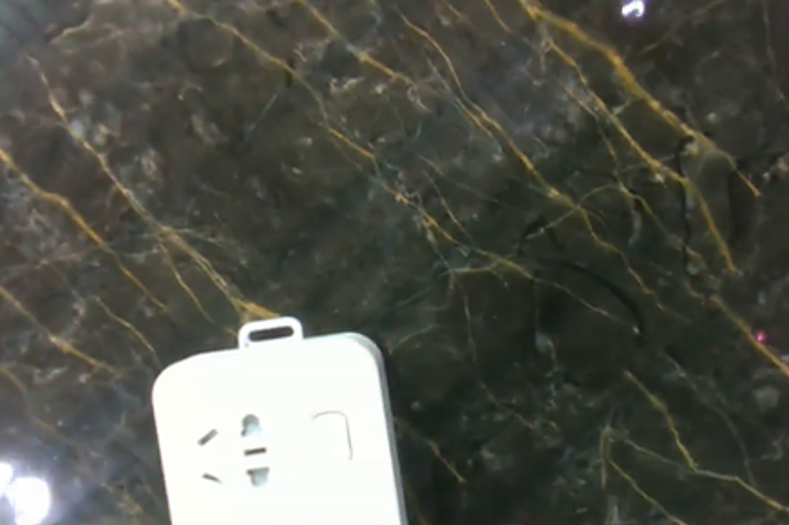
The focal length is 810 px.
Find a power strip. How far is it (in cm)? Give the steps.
Position in the image: (272, 408)
Edges: (165, 475), (392, 439)
Apparent size = √((392 − 165)² + (475 − 439)²) = 230 px
Actual size ≈ 7.2 cm
Distance from the camera = focal length × actual size / apparent size = 810 × 7.2 / 230 = 25.4 cm
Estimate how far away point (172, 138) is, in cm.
28.4
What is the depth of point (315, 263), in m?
0.286
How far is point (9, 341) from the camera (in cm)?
28.5
